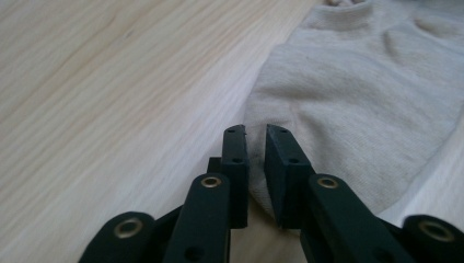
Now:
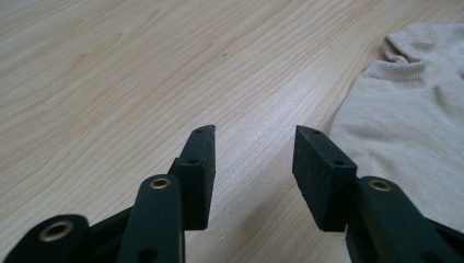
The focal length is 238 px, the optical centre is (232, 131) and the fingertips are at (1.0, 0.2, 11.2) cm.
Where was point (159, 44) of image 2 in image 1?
[46, 20]
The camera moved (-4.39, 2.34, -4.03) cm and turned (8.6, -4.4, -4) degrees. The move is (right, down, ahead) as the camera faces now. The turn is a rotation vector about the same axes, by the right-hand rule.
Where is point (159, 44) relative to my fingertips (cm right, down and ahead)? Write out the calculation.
Match in image 1: (46, 20)
Lens distortion: small
With the camera's turn undone = (46, 20) rotated by (-8.6, 4.4, 4) degrees = (89, 55)
Shift in x = 89 − 159 = -70 px
Pixels from centre = 89 − 232 = -143 px
Depth = (focal length × move right − pixels from centre × move ahead) ÷ shift = (238 × (-4.39) − (-143) × (-4.03)) ÷ (-70) = (-1044.82 − 576.29) ÷ (-70) = -1621.11 ÷ (-70) = 23.2 cm
Right of the camera = (x − centre x) × depth ÷ focal length = (159 − 232) × 23.2 ÷ 238 = -7.1 cm
Down from the camera = (y − centre y) × depth ÷ focal length = (44 − 131) × 23.2 ÷ 238 = -8.5 cm
Offset = (right, down, depth) − fingertips = (-7.1, -8.5, 23.2) − (1.0, 0.2, 11.2) = (-8.1, -8.7, 12.0) cm
If I closed now, would that point be between the fingertips? no
